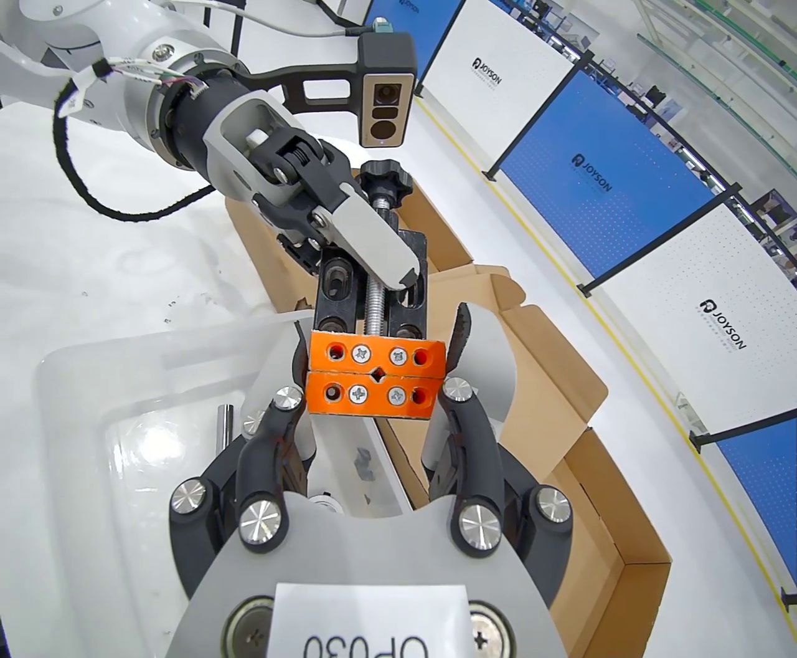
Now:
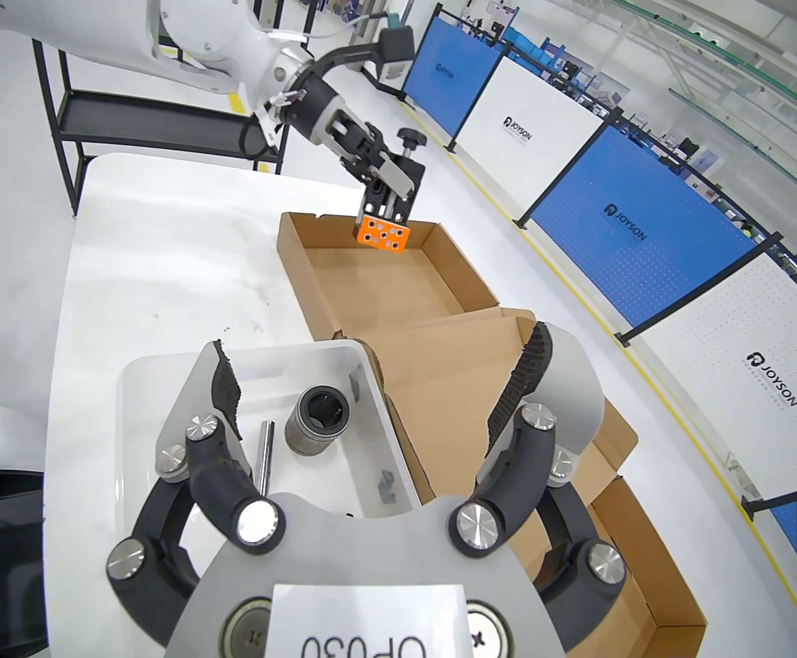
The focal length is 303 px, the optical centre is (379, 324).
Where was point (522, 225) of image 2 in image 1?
[491, 177]
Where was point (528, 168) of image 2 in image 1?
[498, 116]
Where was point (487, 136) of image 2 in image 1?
[456, 78]
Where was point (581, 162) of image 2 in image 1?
[551, 110]
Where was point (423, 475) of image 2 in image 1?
[401, 453]
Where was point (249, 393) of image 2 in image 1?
[202, 376]
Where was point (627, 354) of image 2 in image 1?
[589, 305]
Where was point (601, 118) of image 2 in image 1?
[572, 62]
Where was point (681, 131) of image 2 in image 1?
[647, 80]
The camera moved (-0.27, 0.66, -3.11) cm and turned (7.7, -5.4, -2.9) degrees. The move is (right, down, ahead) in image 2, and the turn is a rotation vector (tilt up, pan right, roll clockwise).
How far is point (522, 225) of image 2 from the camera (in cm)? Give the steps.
Match in image 1: (491, 177)
Lens distortion: small
Without the rotation = (491, 177) rotated by (-7.7, 5.4, 2.9) degrees = (524, 226)
Disparity in x = 524 − 522 = 2 px, too small to triangulate
Estimated depth ≈ 300.0 cm
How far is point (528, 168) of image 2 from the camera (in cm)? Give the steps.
Match in image 1: (498, 116)
Lens distortion: too large to triangulate
Estimated depth ≈ 297.9 cm
